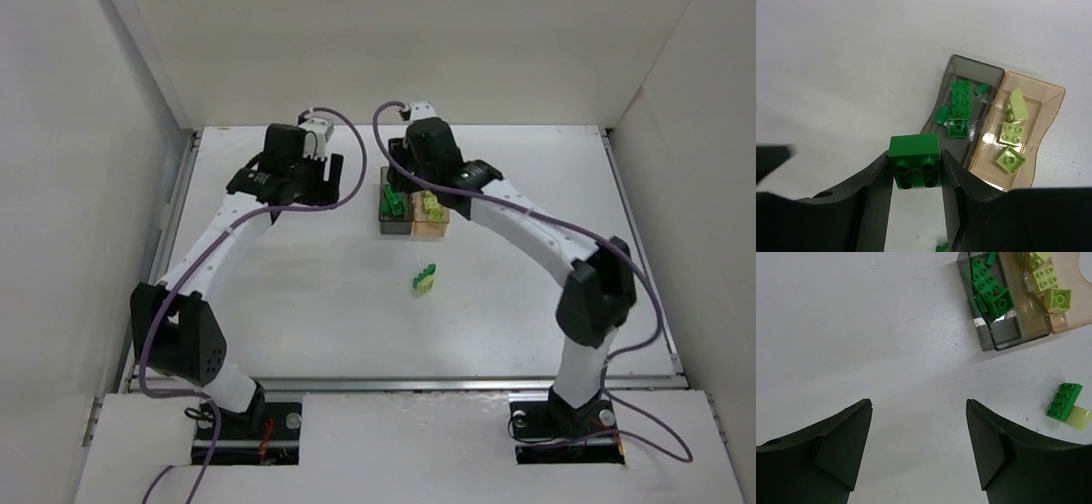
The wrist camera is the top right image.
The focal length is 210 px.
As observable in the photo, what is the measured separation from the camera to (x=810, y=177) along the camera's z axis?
0.38 metres

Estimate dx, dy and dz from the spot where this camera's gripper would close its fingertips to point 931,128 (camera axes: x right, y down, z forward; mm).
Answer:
(16, -18, 204)

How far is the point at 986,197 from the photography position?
68mm

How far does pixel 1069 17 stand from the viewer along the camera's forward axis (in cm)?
34.1

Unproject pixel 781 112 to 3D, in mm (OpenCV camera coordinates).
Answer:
(-288, -30, 413)

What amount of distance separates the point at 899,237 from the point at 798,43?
1.408 ft

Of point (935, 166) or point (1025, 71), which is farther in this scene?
point (1025, 71)

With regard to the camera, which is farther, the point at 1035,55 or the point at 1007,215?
the point at 1035,55

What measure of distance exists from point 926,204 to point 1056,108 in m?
0.24

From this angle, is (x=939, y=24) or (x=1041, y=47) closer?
(x=1041, y=47)

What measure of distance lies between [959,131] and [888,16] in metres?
0.27

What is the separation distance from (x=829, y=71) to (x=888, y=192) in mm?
364

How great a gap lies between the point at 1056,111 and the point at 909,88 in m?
0.23

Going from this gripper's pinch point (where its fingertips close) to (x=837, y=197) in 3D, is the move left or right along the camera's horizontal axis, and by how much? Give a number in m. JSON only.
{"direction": "left", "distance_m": 0.024}

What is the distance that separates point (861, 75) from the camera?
1.289ft

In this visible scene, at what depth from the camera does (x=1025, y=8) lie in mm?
356

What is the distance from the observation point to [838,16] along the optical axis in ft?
1.38

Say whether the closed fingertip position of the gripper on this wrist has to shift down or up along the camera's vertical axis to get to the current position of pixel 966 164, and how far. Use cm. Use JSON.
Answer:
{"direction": "down", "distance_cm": 4.1}

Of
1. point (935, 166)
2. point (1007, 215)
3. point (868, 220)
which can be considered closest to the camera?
point (1007, 215)

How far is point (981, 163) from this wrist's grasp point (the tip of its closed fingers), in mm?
214

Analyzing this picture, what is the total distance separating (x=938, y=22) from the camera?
380mm

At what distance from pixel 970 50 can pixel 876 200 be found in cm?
33.5

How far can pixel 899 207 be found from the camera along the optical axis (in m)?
0.35

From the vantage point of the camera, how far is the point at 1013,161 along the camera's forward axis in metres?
0.31

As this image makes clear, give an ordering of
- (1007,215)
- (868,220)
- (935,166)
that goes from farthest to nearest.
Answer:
(935,166)
(868,220)
(1007,215)

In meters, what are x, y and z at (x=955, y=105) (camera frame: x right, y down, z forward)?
(0.049, -0.036, 0.339)

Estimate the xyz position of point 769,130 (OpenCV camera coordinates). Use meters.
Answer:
(-0.314, 0.006, 0.413)
